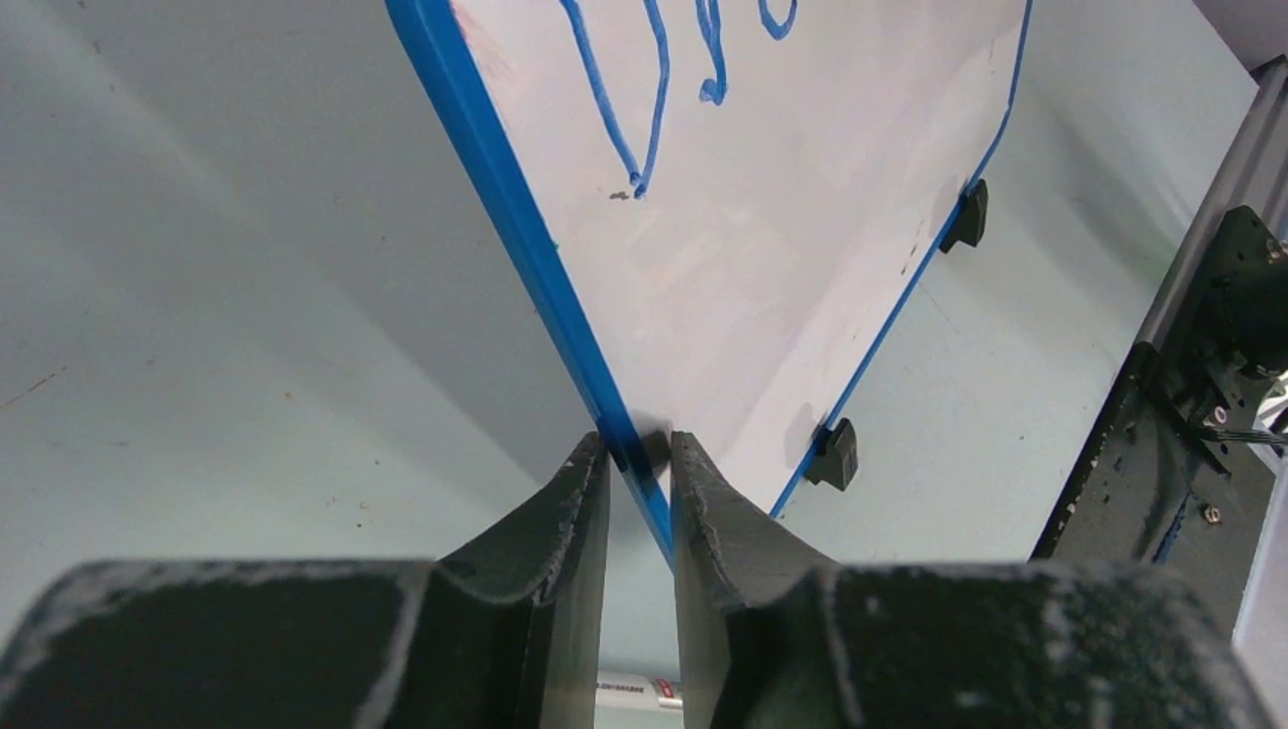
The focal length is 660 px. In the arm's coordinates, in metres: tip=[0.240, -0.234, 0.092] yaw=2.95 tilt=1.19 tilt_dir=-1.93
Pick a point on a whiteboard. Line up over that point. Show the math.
Whiteboard: pixel (726, 152)
Spot straight below the gripper: (641, 448)
Gap right in the image: about 0.007 m
Gap up in the image: about 0.058 m
Image right, in the arm's axes = (cos(yaw), sin(yaw)) = (cos(2.95), sin(2.95)) = (-0.982, 0.190)
Image up, in the arm's axes = (-sin(yaw), cos(yaw)) = (-0.190, -0.982)
Move = gap right * image right + gap up * image up = 0.007 * (-0.982, 0.190) + 0.058 * (-0.190, -0.982) = (-0.018, -0.056) m
Goal = tip + move = (0.240, -0.234) + (-0.018, -0.056) = (0.222, -0.290) m
Length of the move = sqrt((-0.018)^2 + (-0.056)^2) = 0.059 m
Lined up to begin with (within 0.02 m)? 0.059 >= 0.02, so no
